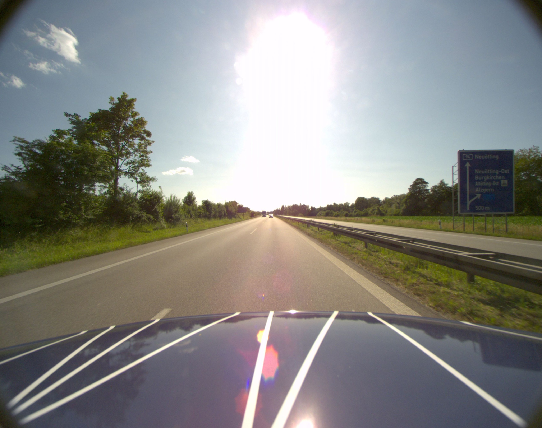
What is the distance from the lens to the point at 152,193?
2003 centimetres

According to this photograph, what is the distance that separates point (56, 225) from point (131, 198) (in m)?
5.64

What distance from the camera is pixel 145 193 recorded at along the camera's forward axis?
60.1 feet

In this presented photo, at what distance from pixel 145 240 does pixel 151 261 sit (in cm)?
861

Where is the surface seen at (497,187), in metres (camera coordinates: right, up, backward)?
(20.34, 2.55, -17.19)

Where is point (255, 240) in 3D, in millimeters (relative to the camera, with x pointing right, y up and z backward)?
(-1052, -1536, -12200)

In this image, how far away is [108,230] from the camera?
1356cm

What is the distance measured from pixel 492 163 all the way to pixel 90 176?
31.7 meters

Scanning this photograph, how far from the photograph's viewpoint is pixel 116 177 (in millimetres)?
14070

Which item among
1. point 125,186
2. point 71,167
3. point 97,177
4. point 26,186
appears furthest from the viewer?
point 125,186

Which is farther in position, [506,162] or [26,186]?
[506,162]

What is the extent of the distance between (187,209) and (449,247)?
28.8 m

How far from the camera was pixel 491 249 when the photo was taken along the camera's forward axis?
8.67 metres

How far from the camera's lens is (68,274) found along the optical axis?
6120mm

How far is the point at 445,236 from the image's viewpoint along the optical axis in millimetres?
13527

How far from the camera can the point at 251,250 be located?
8724 mm

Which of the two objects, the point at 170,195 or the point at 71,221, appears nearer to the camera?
the point at 71,221

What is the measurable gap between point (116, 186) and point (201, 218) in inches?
647

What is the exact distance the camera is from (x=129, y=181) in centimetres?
1790

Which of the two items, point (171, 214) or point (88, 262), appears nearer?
point (88, 262)

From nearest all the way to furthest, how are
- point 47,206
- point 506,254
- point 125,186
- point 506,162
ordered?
1. point 506,254
2. point 47,206
3. point 125,186
4. point 506,162

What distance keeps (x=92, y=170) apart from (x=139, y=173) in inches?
222

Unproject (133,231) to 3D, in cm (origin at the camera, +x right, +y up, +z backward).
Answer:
(-1131, -124, -1555)
